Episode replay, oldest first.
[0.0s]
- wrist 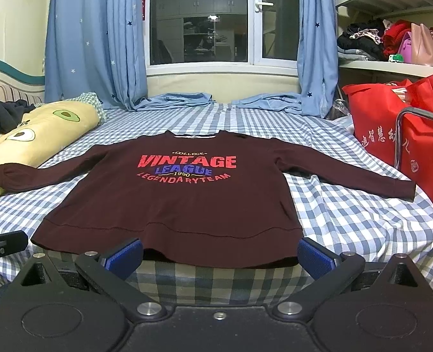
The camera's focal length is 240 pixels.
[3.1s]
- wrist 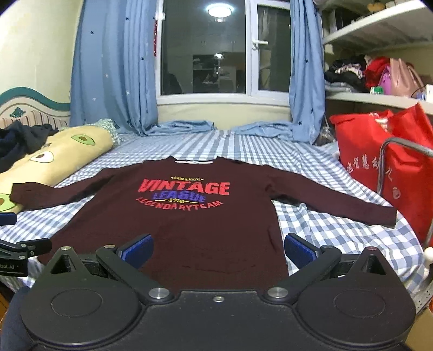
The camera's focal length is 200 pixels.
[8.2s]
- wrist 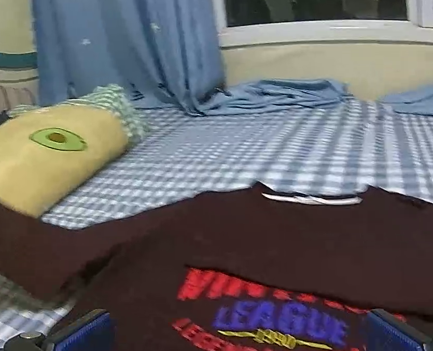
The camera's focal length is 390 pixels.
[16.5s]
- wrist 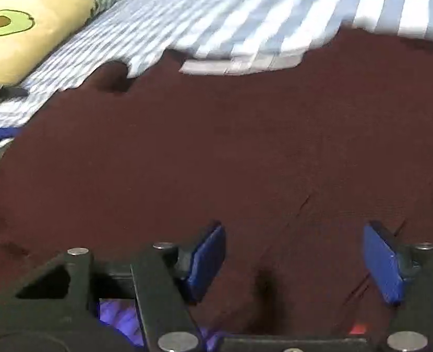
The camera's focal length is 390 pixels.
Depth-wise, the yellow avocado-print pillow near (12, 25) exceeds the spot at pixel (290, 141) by 40.1 centimetres.
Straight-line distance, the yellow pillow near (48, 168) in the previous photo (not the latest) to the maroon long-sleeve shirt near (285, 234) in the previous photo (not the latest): 55.8 centimetres.
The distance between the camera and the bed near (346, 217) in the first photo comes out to 41.7 centimetres.
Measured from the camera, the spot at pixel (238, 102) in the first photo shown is 161.0 centimetres away.
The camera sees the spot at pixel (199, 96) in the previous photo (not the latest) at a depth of 144.0 centimetres.
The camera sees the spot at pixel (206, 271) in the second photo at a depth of 31.0 centimetres.
